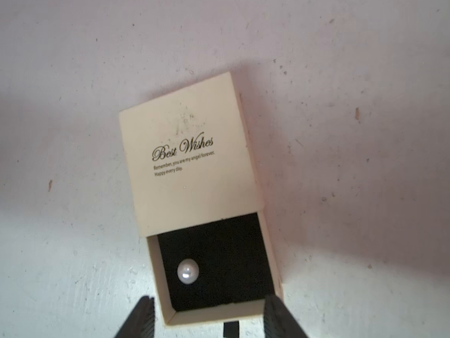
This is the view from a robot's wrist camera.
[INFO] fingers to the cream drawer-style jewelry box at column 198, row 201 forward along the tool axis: 69 millimeters
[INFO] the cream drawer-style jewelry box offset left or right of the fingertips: 7 millimeters to the left
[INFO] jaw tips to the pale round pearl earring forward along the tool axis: 54 millimeters
